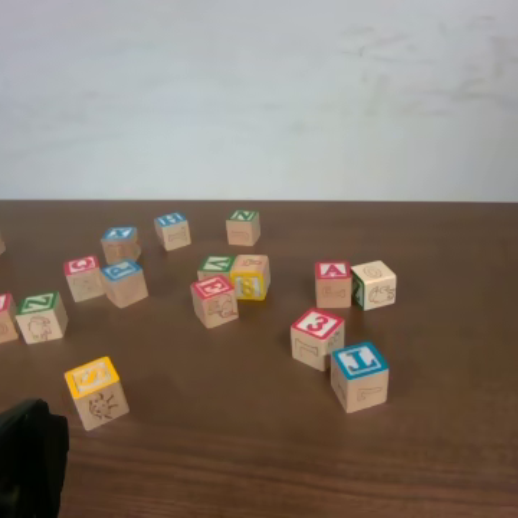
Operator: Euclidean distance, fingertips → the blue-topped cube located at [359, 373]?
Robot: Roughly 21.5 centimetres
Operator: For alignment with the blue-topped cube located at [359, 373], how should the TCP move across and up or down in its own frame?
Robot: Right 4.6 centimetres, then down 12.1 centimetres
